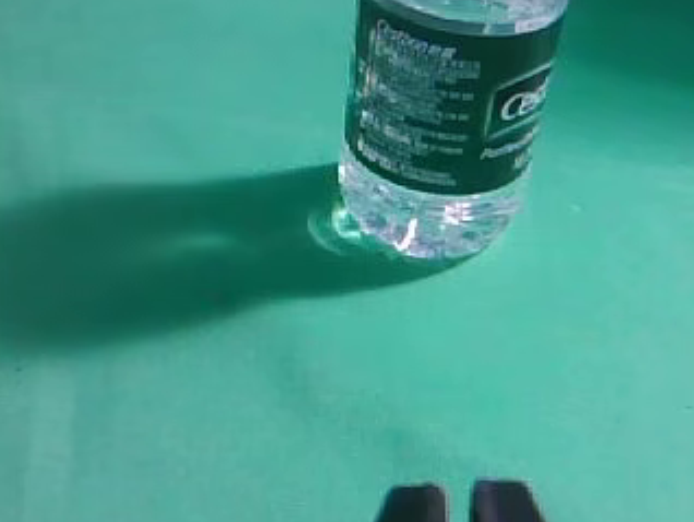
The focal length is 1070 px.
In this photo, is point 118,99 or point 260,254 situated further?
point 118,99

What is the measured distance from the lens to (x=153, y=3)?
44.4 centimetres

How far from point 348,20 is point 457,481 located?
236mm

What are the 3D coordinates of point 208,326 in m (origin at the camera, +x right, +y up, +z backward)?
(-0.039, -0.019, -0.311)

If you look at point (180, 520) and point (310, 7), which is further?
point (310, 7)

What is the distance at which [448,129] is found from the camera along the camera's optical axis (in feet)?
0.987

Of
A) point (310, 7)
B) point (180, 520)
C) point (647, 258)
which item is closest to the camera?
point (180, 520)

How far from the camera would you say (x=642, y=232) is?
14.08 inches

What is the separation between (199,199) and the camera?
353 millimetres

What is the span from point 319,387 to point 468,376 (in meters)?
0.042

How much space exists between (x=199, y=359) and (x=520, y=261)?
107mm

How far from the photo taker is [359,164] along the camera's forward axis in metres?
0.326

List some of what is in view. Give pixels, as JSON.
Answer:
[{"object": "water bottle", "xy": [459, 38]}]

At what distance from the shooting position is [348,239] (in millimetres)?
343

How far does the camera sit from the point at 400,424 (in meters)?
0.287

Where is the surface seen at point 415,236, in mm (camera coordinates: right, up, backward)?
(21, 7, -330)

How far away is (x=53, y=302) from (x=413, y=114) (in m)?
0.115

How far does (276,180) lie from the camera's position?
1.194ft
